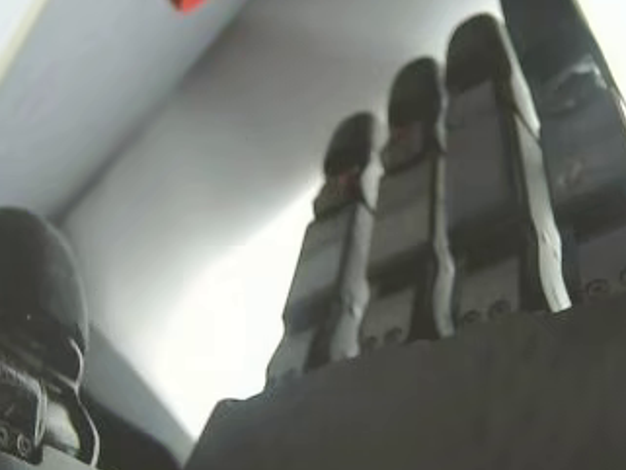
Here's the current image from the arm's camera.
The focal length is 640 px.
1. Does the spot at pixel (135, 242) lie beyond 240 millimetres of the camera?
Yep.
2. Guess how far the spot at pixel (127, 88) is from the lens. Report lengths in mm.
353 millimetres.
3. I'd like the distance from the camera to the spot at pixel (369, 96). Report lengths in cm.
35.4 centimetres.
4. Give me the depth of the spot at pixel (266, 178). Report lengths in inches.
15.9 inches.
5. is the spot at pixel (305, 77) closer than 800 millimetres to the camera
Yep.
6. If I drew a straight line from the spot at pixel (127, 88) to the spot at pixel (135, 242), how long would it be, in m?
0.139 metres.
